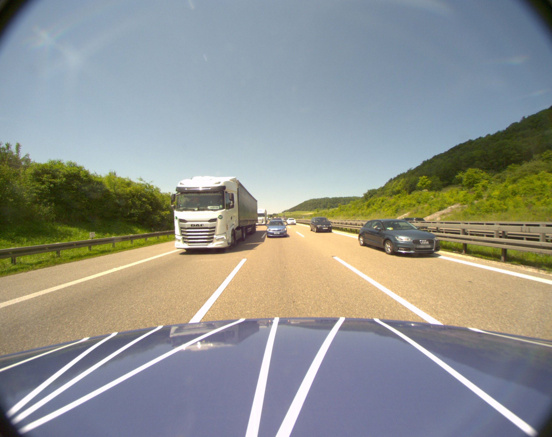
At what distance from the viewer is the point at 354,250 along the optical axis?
945cm

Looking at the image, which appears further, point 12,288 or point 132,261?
point 132,261

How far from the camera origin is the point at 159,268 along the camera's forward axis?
693 cm

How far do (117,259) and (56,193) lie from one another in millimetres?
8288

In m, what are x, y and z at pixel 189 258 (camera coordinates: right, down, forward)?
(-3.97, 1.69, 8.73)

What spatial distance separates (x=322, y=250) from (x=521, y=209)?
111 ft

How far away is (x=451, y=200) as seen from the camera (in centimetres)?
3989

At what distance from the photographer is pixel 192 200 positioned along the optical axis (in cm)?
1011

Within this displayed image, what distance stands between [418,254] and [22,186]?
64.5 feet

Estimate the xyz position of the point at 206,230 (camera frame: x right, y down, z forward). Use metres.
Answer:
(-3.16, 0.43, 8.63)

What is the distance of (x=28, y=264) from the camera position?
719 centimetres

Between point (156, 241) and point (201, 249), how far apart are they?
787 cm

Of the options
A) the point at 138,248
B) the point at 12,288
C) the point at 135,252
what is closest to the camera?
the point at 12,288

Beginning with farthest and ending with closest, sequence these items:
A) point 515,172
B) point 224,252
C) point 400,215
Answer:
1. point 515,172
2. point 400,215
3. point 224,252

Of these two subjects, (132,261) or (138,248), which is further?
(138,248)

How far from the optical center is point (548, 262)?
18.8ft

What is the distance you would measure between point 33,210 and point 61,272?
7.79 meters

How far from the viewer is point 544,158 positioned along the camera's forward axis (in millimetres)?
62920

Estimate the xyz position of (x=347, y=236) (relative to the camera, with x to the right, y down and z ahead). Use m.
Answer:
(5.92, 1.30, 16.24)

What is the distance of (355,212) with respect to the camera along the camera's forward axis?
254ft

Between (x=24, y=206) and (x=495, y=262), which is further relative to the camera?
(x=24, y=206)

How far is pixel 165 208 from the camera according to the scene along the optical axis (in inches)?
762

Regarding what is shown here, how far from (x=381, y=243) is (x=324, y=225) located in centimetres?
1178
